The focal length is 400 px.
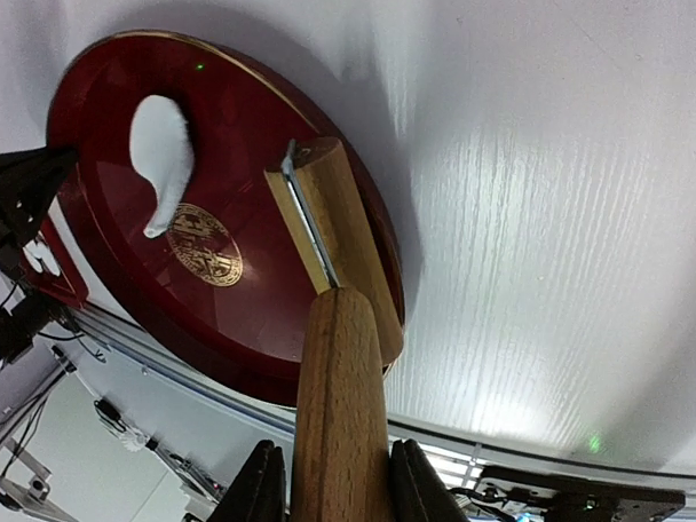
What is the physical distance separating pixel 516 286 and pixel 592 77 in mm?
108

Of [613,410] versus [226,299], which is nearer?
[613,410]

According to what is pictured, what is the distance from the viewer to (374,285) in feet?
0.50

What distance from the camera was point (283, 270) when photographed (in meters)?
0.25

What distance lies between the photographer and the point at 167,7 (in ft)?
0.55

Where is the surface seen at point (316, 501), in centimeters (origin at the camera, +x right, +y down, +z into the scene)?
(-0.7, 5.2, 7.4)

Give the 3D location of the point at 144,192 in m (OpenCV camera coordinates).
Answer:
(-0.150, -0.050, 0.262)

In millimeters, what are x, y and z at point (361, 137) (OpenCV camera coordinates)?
(6, -56, 174)

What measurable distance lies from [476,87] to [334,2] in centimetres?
6.8

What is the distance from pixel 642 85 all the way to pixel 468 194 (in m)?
0.09

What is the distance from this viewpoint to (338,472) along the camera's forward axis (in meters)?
0.08

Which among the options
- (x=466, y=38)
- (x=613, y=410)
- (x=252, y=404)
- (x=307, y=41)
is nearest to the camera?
(x=466, y=38)

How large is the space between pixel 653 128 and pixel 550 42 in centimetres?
5.3

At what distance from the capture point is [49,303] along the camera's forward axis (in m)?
0.52

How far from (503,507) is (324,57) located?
38.3 centimetres

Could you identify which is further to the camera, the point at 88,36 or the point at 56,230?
the point at 56,230

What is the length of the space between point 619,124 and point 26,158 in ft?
1.20

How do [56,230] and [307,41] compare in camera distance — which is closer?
[307,41]

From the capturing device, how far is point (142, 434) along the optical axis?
0.82m

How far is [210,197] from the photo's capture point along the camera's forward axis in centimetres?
23.1

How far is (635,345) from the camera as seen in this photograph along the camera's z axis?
175mm

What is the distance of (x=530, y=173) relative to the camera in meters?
0.15

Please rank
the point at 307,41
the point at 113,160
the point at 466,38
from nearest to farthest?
1. the point at 466,38
2. the point at 307,41
3. the point at 113,160
